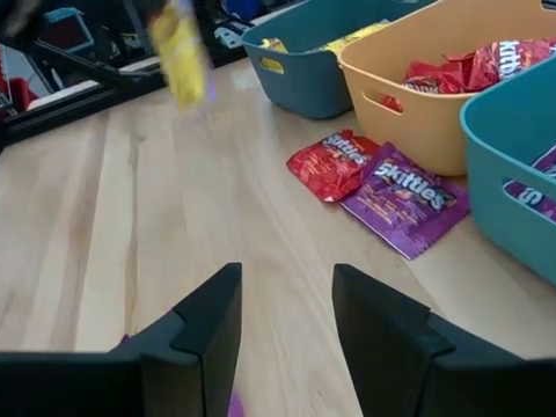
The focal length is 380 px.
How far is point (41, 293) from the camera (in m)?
0.318
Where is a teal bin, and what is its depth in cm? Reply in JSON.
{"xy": [551, 104], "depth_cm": 24.7}
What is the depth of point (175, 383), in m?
0.045
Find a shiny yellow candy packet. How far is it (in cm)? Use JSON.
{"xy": [174, 28], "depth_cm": 25.4}
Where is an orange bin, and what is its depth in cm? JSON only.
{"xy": [456, 24], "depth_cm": 36.5}
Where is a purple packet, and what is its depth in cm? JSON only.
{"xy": [408, 203], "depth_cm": 26.8}
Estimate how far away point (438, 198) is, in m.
0.267
